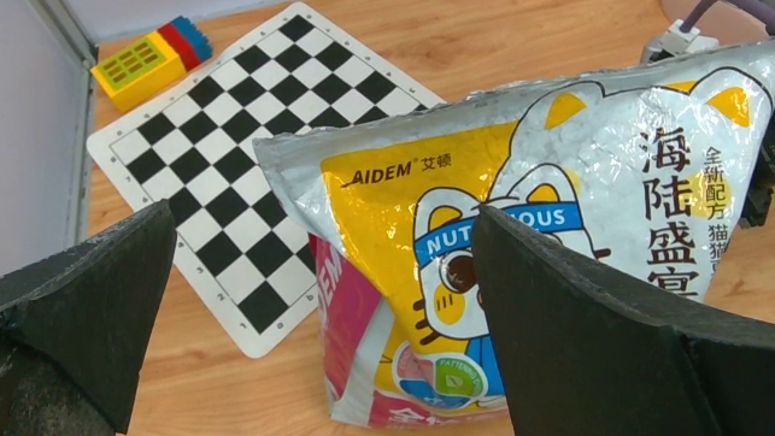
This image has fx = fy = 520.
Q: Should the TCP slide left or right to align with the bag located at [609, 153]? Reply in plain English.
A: With respect to the fingers, the bag located at [609, 153] is located on the right.
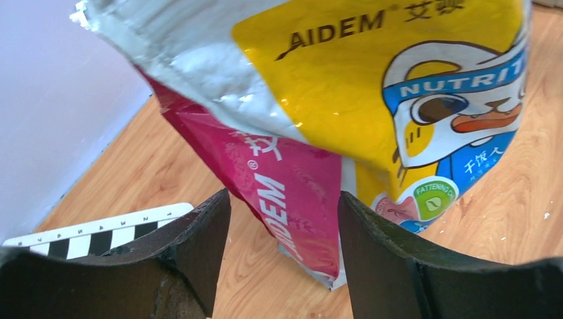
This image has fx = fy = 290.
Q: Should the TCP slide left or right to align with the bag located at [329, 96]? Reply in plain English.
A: With respect to the fingers, the bag located at [329, 96] is located on the right.
